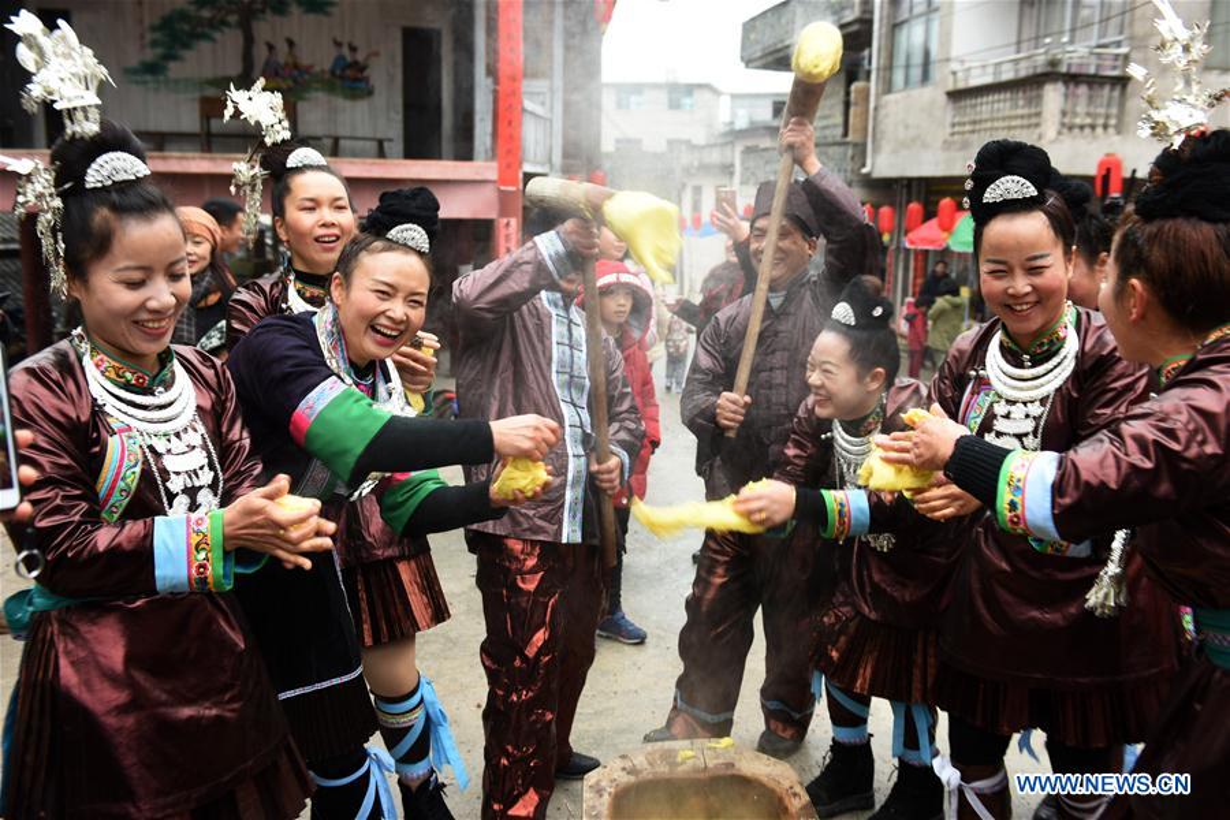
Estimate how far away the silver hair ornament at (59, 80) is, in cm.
182.3
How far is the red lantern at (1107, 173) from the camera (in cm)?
820.3
